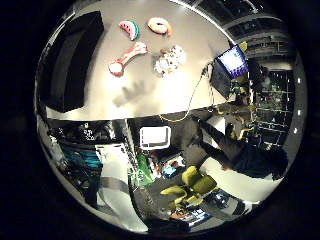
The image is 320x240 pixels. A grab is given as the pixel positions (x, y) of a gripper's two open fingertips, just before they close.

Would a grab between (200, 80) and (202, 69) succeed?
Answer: No

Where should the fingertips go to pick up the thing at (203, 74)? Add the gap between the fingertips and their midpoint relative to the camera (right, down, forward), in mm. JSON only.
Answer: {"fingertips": [[202, 76], [204, 66]], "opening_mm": 83, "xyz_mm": [234, -194, 470]}

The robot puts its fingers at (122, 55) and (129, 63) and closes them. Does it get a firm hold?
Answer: Yes

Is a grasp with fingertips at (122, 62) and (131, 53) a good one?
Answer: No

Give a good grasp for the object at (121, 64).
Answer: [[123, 53], [131, 61]]

